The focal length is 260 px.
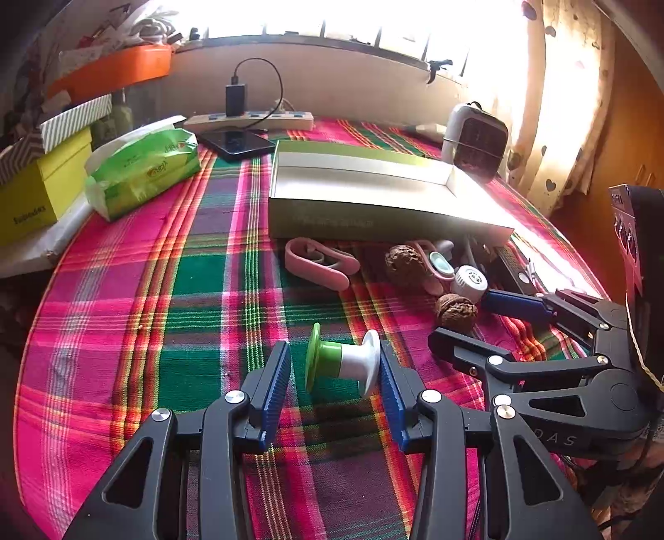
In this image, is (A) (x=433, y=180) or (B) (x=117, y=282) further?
(A) (x=433, y=180)

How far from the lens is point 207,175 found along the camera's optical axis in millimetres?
257

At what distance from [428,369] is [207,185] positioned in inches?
10.64

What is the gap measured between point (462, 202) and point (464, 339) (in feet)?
0.80

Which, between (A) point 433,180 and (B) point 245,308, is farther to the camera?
(A) point 433,180

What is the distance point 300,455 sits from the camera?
9.8cm

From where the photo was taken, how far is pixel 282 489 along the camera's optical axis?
0.09 metres

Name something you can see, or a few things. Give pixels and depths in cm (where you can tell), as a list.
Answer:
- yellow box [39, 186]
- tissue pack [140, 170]: 19.2 cm
- phone [237, 143]: 31.4 cm

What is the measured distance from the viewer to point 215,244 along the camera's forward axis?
0.598 ft

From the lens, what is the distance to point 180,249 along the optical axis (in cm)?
17.4

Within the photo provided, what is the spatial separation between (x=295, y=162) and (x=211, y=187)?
0.10 meters

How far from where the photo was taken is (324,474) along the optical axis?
0.09 meters

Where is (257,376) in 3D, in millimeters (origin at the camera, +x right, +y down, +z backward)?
(-28, 36, -90)

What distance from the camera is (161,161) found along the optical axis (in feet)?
0.67

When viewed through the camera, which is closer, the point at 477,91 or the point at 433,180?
the point at 433,180

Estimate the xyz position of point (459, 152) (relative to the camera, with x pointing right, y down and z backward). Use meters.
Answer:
(0.212, -0.217, -0.348)

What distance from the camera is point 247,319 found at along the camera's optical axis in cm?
14.5

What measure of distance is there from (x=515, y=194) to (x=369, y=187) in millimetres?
389
